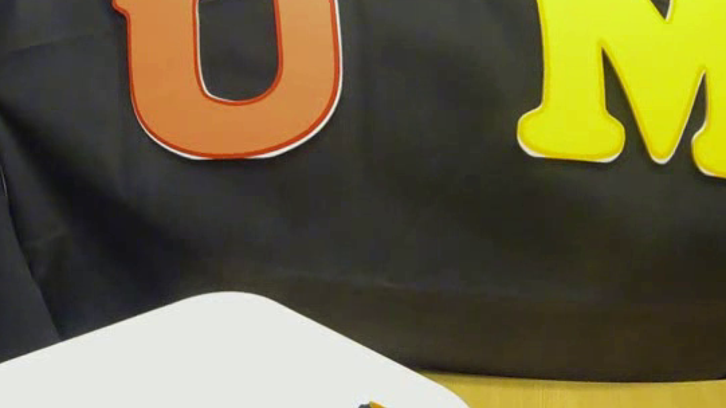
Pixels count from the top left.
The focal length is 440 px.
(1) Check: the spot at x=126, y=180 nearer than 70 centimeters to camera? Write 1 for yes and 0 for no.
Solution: 1
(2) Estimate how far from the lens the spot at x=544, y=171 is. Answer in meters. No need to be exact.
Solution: Approximately 0.40 meters
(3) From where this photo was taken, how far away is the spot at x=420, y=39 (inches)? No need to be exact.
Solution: Approximately 15 inches
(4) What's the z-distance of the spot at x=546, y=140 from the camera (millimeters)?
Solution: Approximately 392 millimeters
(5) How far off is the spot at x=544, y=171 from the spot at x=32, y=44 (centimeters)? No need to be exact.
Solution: Approximately 67 centimeters
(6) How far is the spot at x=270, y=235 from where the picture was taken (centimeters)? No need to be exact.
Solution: Approximately 47 centimeters
